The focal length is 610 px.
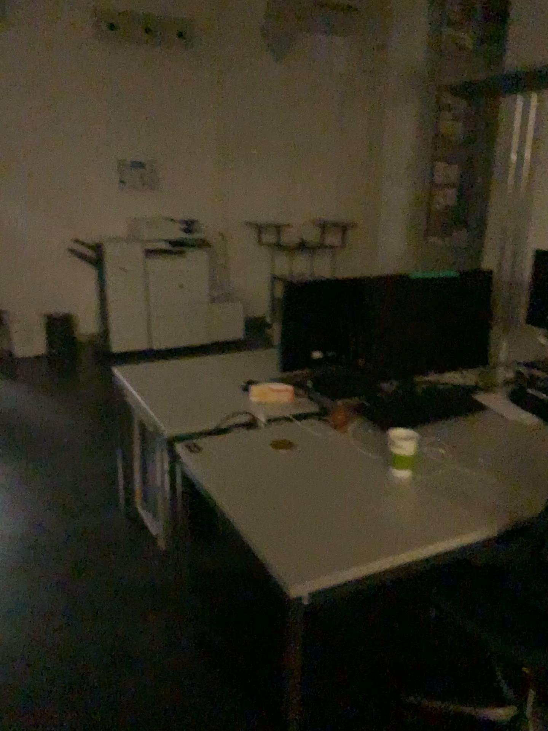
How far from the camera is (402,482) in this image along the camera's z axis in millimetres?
1724

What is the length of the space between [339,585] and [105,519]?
1.71 metres

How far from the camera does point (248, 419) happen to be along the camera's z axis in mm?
2174

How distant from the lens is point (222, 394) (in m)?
2.41

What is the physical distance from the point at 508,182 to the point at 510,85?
1.41 meters

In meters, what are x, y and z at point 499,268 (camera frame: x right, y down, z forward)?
(1.35, -0.53, 3.66)

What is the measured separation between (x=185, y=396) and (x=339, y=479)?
2.92 feet

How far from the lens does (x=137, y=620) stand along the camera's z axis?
2219 mm

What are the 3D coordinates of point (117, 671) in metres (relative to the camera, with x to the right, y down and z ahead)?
(-0.51, 1.02, 1.99)

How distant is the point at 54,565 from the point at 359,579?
1641mm

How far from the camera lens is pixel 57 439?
3713 millimetres

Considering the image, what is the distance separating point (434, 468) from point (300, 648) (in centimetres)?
75

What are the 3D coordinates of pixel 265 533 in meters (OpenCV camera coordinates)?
(-0.02, 0.42, 1.48)

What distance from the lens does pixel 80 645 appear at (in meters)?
2.10

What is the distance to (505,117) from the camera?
363 cm

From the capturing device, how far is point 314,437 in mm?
2025

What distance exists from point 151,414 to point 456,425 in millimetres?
1132

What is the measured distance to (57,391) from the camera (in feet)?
15.6
